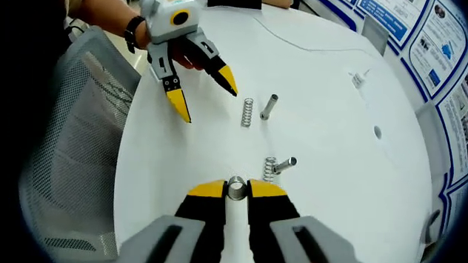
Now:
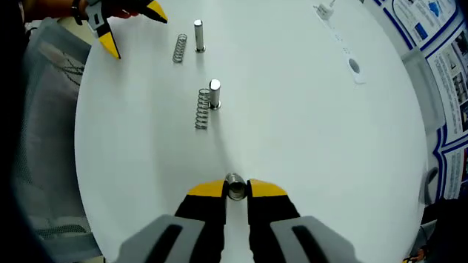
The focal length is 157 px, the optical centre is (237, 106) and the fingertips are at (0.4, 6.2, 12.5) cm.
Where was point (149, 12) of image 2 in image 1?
[219, 77]
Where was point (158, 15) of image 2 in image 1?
[229, 85]
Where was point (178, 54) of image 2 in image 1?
[246, 118]
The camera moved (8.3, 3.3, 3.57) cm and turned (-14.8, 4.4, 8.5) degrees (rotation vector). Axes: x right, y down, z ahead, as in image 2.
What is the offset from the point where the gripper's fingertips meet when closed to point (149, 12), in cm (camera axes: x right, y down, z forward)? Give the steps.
In image 1: (219, 77)
Lens distortion: too large to triangulate
Depth: about 18.5 cm
Right of the camera: about -13.8 cm
Down from the camera: about -14.9 cm
From the fingertips = (right, down, depth) - fingertips = (-13.8, -14.9, 18.5) - (0.4, 6.2, 12.5) = (-14.2, -21.1, 6.0) cm
Between the fingers? no
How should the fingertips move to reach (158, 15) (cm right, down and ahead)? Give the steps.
In image 1: (229, 85)
Lens distortion: too large to triangulate
Depth: about 18.9 cm
Right of the camera: about -12.1 cm
Down from the camera: about -14.2 cm
From the fingertips = (right, down, depth) - fingertips = (-12.1, -14.2, 18.9) - (0.4, 6.2, 12.5) = (-12.5, -20.4, 6.4) cm
Between the fingers? no
